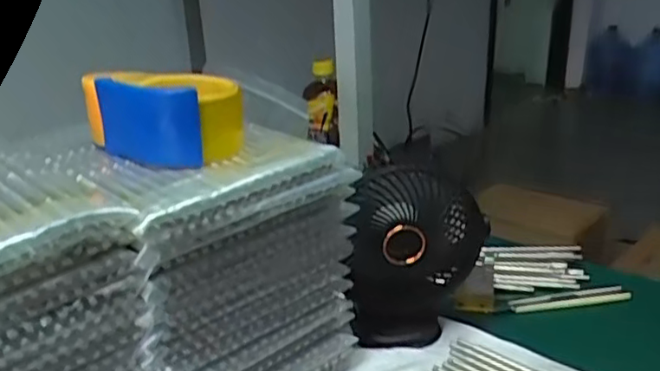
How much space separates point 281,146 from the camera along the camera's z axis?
51.7cm

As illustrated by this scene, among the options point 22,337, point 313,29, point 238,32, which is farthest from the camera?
point 238,32

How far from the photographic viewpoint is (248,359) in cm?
50.8

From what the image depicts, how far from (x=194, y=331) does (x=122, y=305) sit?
61 millimetres

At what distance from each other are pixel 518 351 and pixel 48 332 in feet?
1.346

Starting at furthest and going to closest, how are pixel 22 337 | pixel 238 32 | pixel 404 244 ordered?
pixel 238 32
pixel 404 244
pixel 22 337

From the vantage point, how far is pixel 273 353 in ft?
1.726

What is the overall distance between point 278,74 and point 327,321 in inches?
24.48

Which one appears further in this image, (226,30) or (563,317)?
(226,30)

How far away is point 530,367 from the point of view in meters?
0.574

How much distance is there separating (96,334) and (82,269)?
5.2 cm

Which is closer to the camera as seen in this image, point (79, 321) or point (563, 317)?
point (79, 321)

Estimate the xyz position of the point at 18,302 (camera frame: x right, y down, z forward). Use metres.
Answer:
(-0.188, 0.070, 0.387)

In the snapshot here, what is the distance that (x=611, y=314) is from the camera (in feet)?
2.159

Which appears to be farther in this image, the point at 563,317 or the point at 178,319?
the point at 563,317

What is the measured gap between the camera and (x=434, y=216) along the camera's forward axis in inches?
24.65

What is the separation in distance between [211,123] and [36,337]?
0.638 feet

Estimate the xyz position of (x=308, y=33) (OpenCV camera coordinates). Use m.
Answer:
(-0.030, -0.217, 0.915)

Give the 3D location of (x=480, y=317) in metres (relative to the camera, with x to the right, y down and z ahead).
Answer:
(0.155, 0.136, 0.660)

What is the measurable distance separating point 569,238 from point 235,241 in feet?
4.880

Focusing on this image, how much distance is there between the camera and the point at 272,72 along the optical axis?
111.1cm

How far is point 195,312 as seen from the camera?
46.8 cm

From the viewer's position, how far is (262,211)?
462 mm
